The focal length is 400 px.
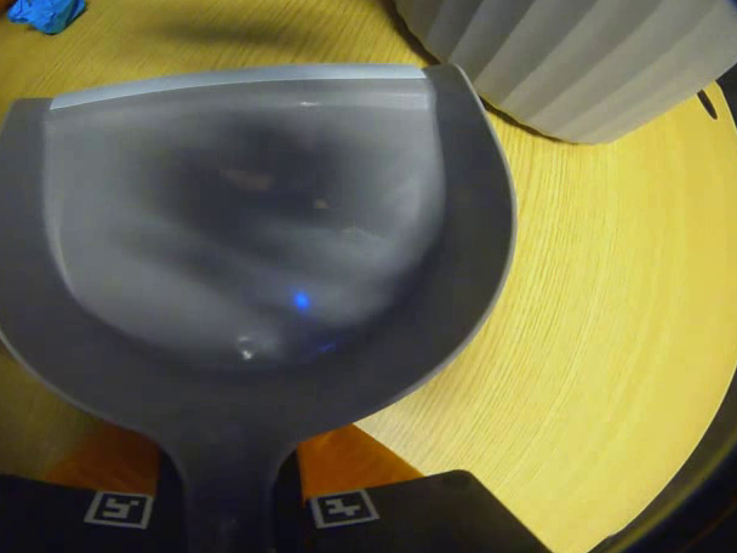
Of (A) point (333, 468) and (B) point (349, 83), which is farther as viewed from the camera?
(B) point (349, 83)

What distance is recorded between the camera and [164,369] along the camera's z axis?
4.71 inches

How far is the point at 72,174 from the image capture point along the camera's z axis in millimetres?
122

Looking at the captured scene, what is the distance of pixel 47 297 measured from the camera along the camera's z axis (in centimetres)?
10.7

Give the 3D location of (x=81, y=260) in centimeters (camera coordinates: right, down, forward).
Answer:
(-11.1, -0.5, 12.1)

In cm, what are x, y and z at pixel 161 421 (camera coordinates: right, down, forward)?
(-5.6, 5.1, 9.6)

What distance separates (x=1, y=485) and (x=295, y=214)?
5.36 inches

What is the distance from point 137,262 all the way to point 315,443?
9.9 centimetres

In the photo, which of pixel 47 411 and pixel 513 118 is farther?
pixel 513 118

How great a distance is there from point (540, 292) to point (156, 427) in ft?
0.51

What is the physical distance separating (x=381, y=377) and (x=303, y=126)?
0.11m

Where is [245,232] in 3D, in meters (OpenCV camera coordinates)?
(-0.045, -0.018, 0.137)

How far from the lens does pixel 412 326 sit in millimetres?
134

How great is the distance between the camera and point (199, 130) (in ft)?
0.44

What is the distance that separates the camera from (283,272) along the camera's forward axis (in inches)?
5.42

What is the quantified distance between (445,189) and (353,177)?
1.50 inches

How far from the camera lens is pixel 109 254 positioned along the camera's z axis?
0.409 ft

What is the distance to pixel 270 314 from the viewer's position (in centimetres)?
13.4

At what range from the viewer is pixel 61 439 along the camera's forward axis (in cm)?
11.4

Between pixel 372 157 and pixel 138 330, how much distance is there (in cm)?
11.9
